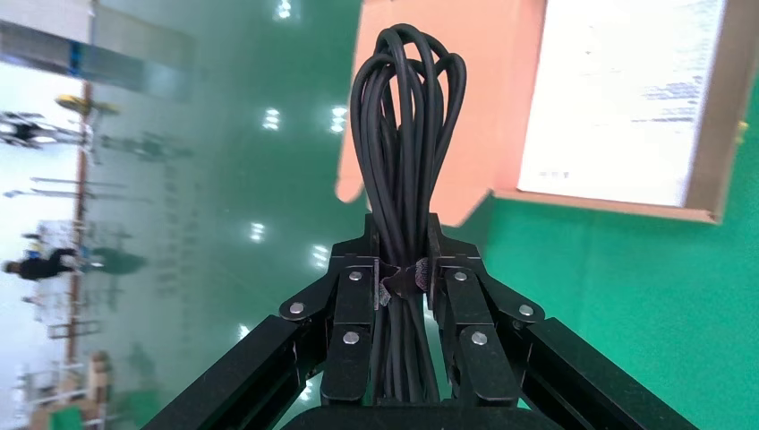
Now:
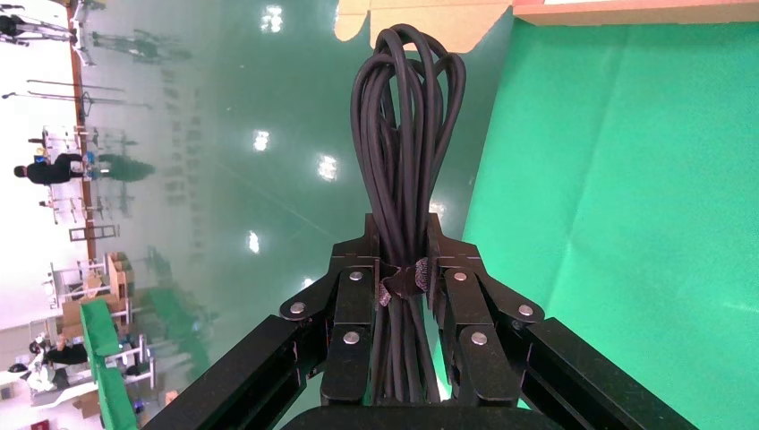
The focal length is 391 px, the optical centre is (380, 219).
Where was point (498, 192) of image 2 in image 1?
hidden
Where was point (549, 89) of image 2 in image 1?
[530, 253]
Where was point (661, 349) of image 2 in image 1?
out of view
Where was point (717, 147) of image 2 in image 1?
[687, 324]
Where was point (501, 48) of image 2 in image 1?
[484, 214]
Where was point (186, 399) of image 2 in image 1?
on the gripper
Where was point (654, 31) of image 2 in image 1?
[616, 216]
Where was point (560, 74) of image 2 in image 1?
[539, 242]
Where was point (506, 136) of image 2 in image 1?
hidden
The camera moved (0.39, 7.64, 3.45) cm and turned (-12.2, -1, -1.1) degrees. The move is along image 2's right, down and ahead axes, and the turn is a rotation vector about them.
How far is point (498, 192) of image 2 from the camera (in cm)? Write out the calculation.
In image 1: hidden, so can't triangulate
Depth ≈ 42.0 cm
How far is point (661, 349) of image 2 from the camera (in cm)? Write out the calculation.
In image 1: out of view, so can't triangulate
Depth ≈ 33.3 cm
